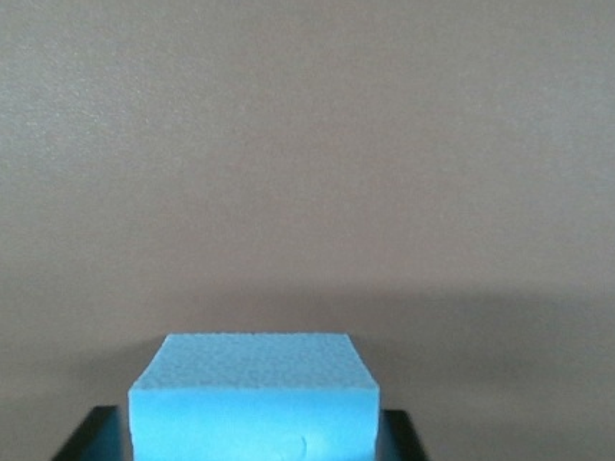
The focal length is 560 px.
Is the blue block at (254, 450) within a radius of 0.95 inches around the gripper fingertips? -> no
